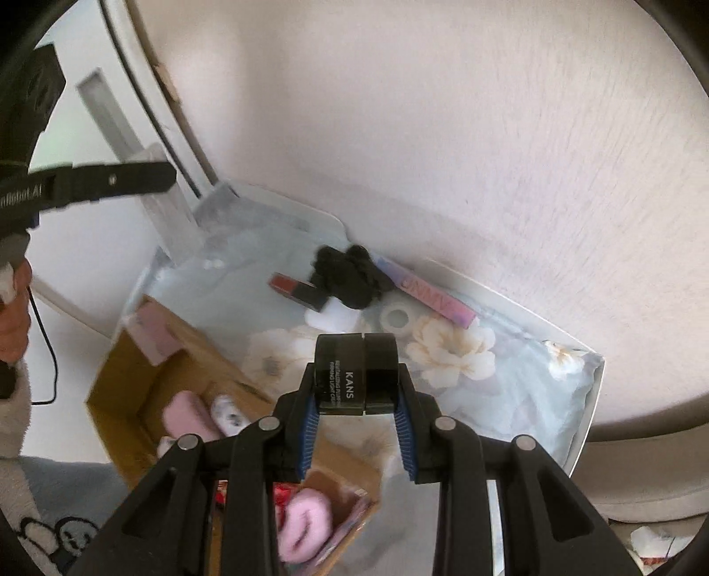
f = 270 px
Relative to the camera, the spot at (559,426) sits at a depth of 21.9 cm.
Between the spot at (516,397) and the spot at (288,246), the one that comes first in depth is the spot at (516,397).
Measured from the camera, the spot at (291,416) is 8.2 cm away.
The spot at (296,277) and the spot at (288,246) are 5.1 cm apart.
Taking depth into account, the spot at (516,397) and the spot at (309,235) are 33.0 cm apart.
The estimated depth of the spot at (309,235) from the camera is 35.9 cm.
